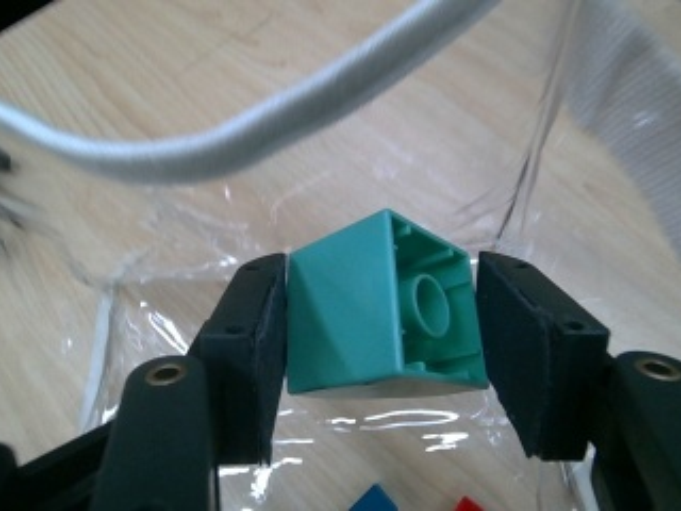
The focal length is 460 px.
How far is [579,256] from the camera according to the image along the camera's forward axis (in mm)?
266

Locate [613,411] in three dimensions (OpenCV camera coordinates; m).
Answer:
(0.039, 0.022, 0.065)

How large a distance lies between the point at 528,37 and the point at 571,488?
298 millimetres

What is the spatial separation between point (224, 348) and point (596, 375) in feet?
0.184

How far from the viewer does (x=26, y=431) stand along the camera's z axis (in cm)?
24.8

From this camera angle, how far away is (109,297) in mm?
274

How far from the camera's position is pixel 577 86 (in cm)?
11.9

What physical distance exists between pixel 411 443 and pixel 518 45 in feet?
0.934

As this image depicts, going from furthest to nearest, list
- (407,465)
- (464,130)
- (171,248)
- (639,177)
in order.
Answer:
1. (464,130)
2. (171,248)
3. (407,465)
4. (639,177)

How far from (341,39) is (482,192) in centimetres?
16.5

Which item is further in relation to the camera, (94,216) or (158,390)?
(94,216)

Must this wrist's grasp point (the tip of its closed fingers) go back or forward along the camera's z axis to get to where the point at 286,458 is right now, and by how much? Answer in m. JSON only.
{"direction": "forward", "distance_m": 0.120}

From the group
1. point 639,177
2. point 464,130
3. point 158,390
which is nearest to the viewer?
point 158,390

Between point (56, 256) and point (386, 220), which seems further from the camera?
point (56, 256)

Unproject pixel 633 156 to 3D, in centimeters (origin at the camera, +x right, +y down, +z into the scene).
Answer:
(7.5, -2.5, 11.8)

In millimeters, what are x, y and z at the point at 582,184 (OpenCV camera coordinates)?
(150, -44, 285)

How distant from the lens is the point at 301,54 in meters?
0.348

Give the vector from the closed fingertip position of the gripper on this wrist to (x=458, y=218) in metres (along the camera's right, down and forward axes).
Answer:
(0.063, -0.029, 0.170)

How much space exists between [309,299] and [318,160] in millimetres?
224

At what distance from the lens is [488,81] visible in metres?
0.324

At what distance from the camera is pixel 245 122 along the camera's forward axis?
2.67 inches

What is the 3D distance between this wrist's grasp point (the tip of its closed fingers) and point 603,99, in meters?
0.073

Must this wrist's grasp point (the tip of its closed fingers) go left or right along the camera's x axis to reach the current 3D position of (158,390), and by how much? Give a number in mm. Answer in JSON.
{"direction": "left", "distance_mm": 34}

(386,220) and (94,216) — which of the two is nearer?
(386,220)

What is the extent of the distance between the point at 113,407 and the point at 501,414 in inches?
8.04

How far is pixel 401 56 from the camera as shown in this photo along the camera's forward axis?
0.071 meters

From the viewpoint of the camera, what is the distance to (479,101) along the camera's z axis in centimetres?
31.7
